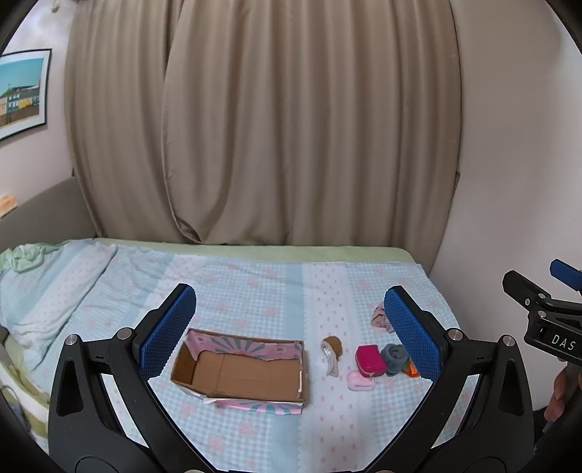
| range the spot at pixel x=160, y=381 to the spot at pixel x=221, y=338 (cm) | 26.2 |
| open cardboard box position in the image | x=240, y=371 |
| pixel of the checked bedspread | x=255, y=287 |
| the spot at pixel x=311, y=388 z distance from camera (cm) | 49.1 |
